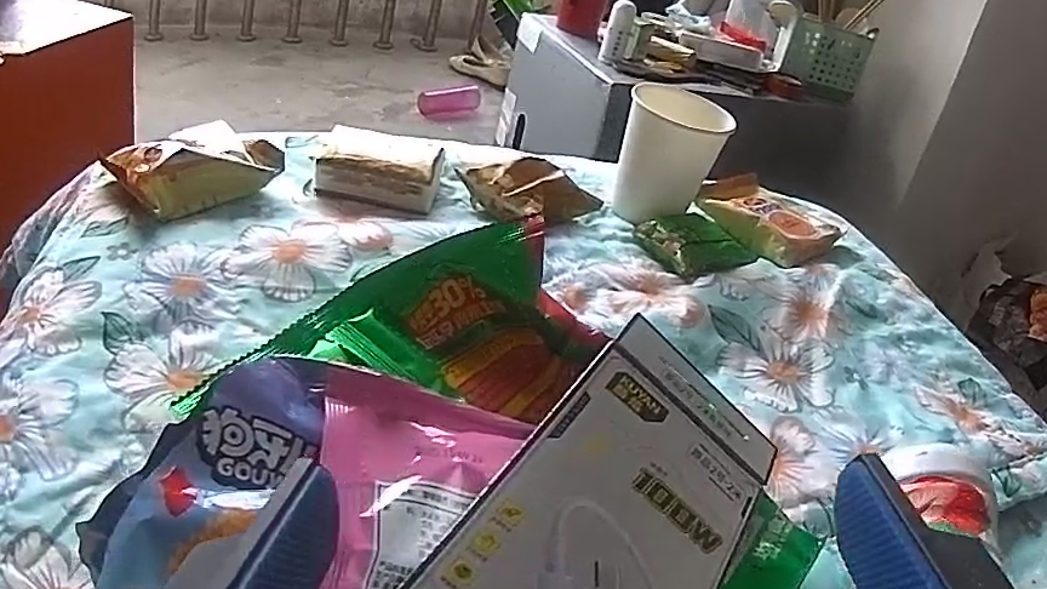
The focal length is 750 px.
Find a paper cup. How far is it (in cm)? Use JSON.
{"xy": [674, 150], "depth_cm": 47.5}
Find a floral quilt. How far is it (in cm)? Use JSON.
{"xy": [126, 354], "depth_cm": 28.3}
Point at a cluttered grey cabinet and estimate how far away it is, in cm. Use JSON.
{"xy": [575, 87], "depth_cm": 119.0}
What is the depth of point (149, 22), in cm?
189.4
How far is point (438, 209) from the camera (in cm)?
46.1
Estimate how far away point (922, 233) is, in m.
1.52
